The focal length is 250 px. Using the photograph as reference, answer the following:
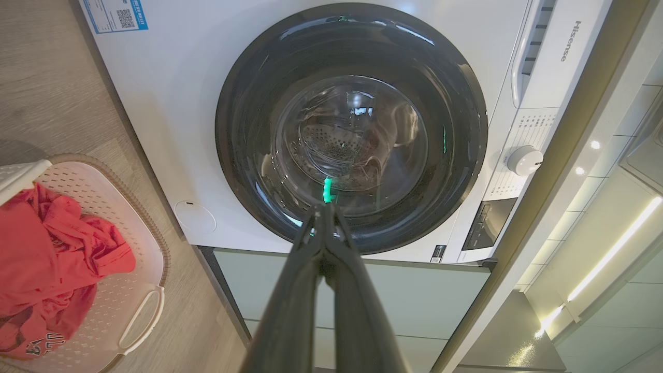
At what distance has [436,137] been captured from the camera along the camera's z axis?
1.398ft

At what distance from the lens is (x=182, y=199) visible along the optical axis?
61.5 centimetres

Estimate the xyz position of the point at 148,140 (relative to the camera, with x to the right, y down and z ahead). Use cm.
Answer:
(-38.9, -8.3, 53.5)

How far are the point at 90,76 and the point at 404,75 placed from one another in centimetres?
56.5

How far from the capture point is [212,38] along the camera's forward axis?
1.314 feet

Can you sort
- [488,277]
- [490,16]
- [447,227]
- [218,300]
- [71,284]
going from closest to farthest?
[490,16] → [71,284] → [447,227] → [488,277] → [218,300]

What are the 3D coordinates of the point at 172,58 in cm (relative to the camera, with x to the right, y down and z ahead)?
(-27.1, -20.8, 42.7)

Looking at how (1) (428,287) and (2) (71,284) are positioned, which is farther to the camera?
(1) (428,287)

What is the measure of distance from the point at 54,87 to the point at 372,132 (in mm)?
543

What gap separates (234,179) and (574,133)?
608 millimetres

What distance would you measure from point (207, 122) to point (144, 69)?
0.459ft

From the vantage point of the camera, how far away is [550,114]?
0.394m

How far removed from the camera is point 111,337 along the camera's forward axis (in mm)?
382

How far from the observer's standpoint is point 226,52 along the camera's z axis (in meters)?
0.409

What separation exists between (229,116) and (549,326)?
5.706ft

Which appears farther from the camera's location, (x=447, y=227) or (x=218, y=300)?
(x=218, y=300)

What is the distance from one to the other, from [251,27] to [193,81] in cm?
14.9

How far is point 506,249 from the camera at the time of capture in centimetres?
59.1

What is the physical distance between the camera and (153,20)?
1.305ft

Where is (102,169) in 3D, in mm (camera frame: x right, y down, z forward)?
(-320, -13, 346)

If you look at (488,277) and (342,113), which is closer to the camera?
(342,113)

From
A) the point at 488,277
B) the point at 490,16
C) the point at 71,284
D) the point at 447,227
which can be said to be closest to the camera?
the point at 490,16

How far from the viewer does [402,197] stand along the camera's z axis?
51.3cm
